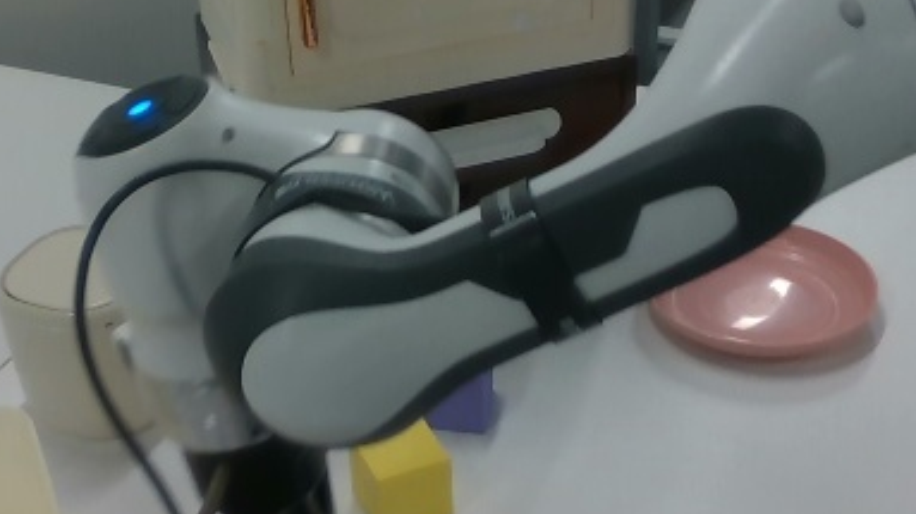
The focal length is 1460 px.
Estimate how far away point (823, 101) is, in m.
0.549
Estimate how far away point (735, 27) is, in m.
0.563
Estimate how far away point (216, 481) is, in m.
0.756
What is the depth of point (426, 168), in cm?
66.7
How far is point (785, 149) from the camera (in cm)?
54.3
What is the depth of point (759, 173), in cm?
54.5
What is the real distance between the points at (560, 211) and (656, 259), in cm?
4.3
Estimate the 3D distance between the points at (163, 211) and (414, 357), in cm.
14.5
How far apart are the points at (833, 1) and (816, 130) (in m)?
0.049
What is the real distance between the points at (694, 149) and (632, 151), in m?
0.024
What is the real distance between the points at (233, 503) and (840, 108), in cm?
37.0
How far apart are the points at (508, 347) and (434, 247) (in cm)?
5.1
